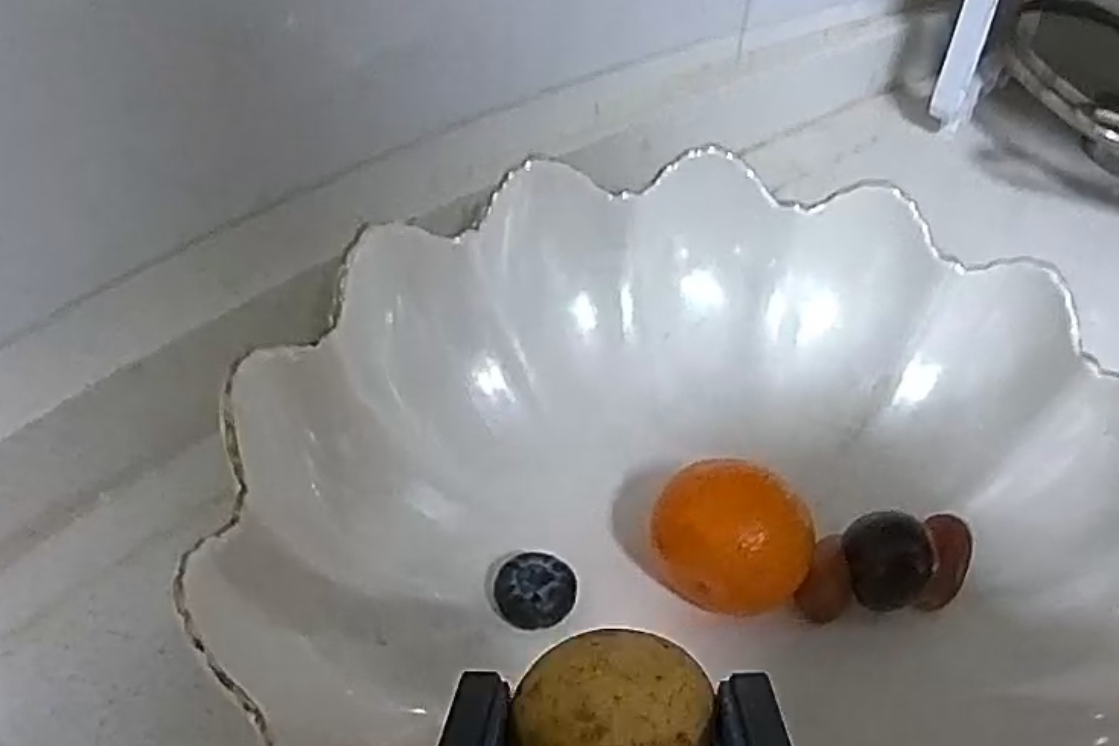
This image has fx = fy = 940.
What width must the gripper clear to close on the round orange citrus fruit at [728, 530] (inches)? Answer in JSON.
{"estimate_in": 1.8}
Report the depth value at the small tan round fruit at [618, 708]. In inches, please. Answer in JSON.
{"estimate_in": 4.2}
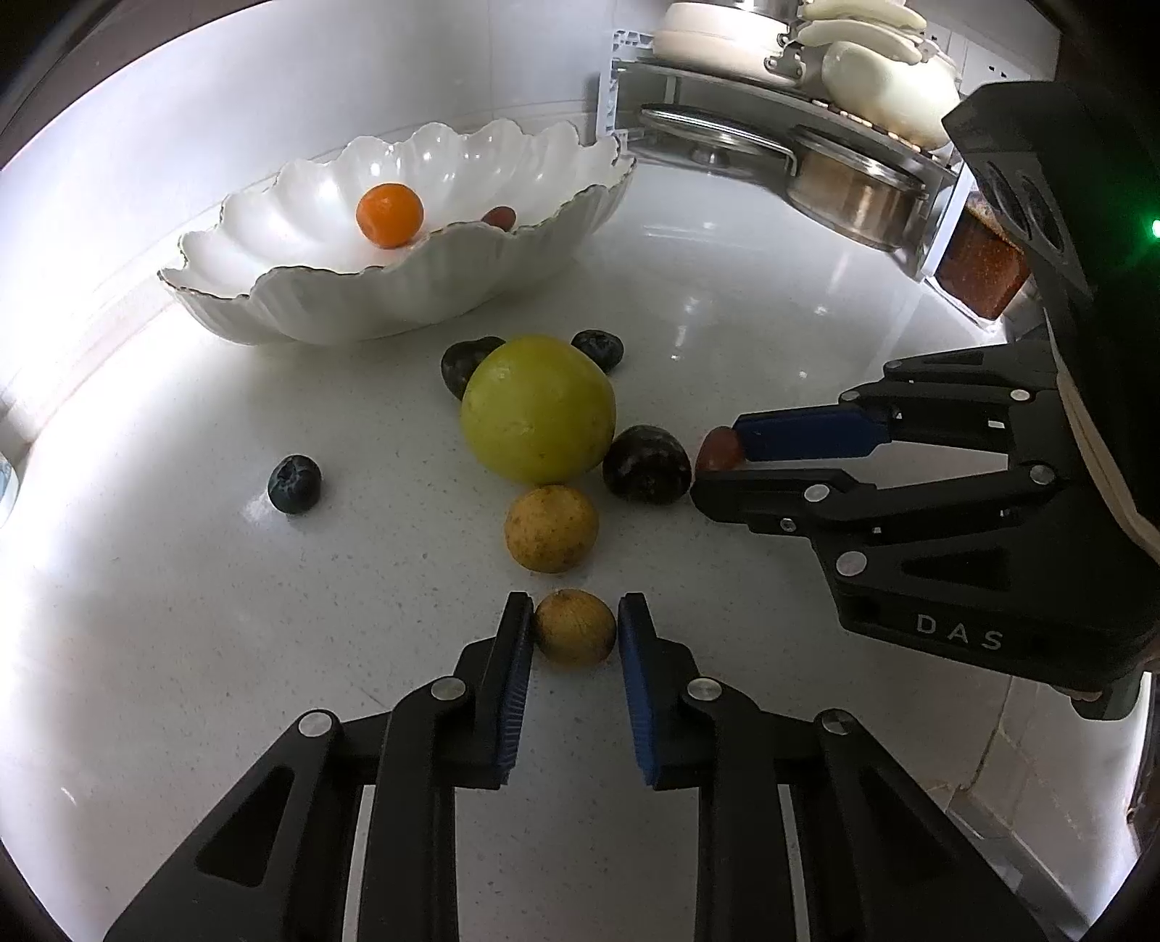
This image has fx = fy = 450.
What width must the gripper clear to close on the big green fruit at [537, 417] (inches)? Answer in JSON.
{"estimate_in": 1.8}
Report the depth value at the small round tan fruit at [553, 524]. In inches, please. Answer in JSON.
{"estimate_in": 4.8}
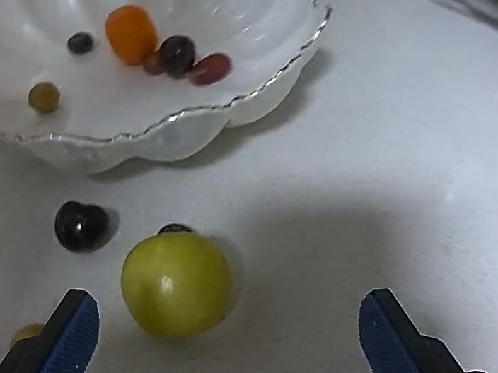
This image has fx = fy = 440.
What width must the gripper clear to close on the green fruit at [177, 274] (inches)? Answer in JSON.
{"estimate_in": 1.8}
Report the depth value at the green fruit at [177, 274]. In inches, please. Answer in JSON.
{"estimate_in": 6.7}
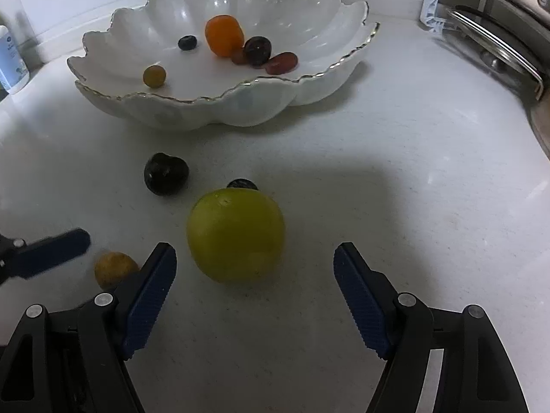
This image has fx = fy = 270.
Report the depth value at the small dark fruit at [166, 173]. In inches, please. Answer in JSON.
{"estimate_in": 6.2}
